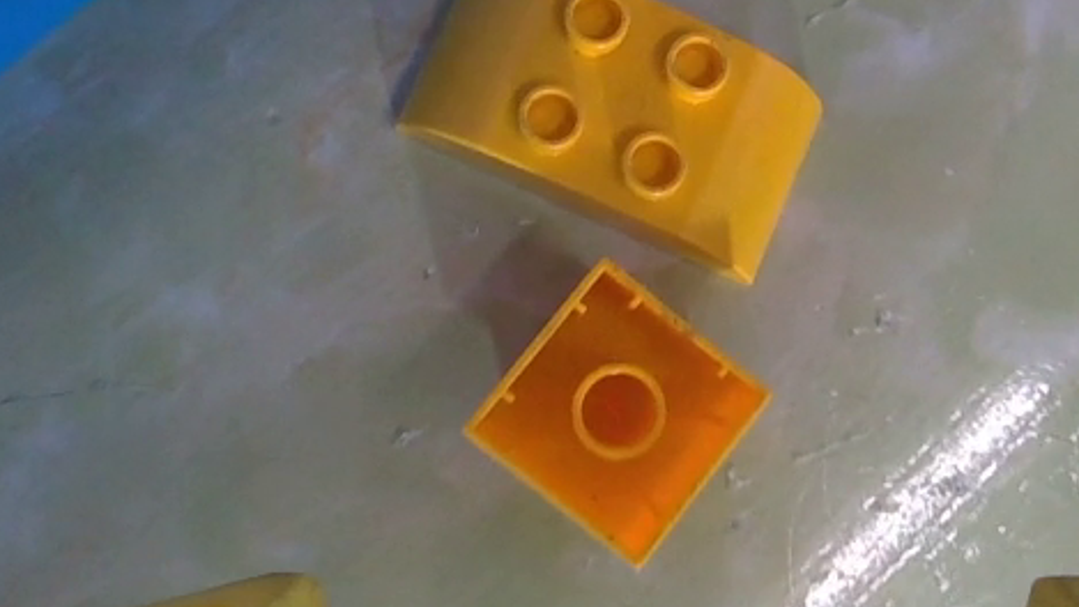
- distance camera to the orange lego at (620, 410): 0.13 metres
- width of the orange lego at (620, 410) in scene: 0.03 metres
